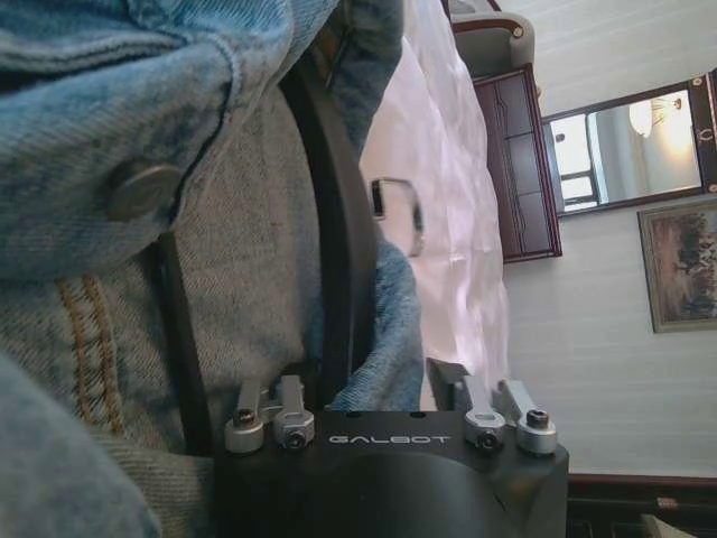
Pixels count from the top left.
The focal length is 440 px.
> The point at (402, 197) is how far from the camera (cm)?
35.5
